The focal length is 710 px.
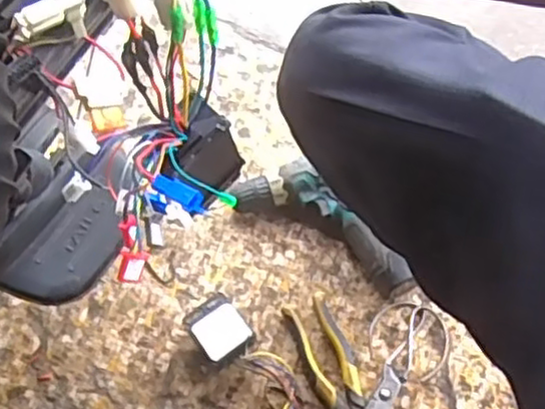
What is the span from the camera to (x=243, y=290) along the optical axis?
2.707 feet

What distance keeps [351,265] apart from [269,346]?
0.434 feet

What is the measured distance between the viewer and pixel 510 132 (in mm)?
460

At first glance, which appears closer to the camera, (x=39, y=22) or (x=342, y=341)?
(x=39, y=22)

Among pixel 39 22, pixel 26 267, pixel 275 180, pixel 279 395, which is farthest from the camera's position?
pixel 275 180

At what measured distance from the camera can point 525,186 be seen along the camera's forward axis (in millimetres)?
457

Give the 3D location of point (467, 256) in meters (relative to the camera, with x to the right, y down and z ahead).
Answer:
(0.131, 0.034, 0.483)

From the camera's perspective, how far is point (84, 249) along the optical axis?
26.74 inches

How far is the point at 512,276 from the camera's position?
462mm

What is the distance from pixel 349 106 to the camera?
1.719 ft

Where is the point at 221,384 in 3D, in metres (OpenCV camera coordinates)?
(-0.054, 0.192, 0.778)

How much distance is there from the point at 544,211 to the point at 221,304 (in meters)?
0.421

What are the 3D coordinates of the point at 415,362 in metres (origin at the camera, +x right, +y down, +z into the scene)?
(0.153, 0.169, 0.781)

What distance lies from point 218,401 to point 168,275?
6.13 inches

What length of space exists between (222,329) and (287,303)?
0.286ft

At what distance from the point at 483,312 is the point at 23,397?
1.691 feet

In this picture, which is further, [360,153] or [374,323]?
[374,323]

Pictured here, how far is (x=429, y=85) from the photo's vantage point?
0.494 metres

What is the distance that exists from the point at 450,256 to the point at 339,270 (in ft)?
1.121

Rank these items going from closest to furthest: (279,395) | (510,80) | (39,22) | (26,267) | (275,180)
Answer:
(39,22), (510,80), (26,267), (279,395), (275,180)

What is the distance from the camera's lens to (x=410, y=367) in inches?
30.63

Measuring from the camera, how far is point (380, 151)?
0.510 metres

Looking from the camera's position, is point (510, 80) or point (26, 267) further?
point (26, 267)
